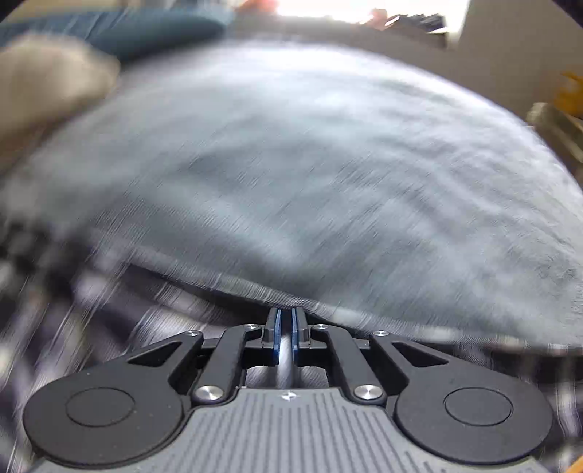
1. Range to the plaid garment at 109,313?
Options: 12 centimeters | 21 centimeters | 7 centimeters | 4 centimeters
12 centimeters
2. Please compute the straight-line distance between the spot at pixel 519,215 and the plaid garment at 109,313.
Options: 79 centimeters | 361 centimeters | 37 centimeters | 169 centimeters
37 centimeters
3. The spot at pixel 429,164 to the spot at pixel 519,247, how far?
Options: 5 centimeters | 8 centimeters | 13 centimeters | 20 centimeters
13 centimeters
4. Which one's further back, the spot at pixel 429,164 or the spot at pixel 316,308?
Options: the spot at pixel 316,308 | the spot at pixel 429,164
the spot at pixel 429,164
